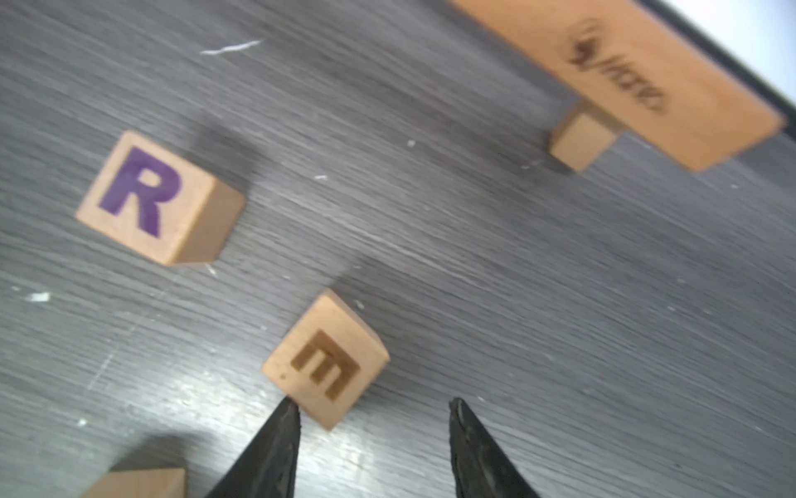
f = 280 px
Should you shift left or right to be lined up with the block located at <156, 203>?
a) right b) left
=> b)
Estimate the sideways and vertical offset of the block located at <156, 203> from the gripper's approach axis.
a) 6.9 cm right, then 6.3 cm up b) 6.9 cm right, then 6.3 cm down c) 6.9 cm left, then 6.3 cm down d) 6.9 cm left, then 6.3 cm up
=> d)
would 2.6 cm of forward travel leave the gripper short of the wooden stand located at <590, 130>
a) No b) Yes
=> b)
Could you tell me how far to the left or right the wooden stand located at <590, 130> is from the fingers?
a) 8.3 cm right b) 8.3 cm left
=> a)
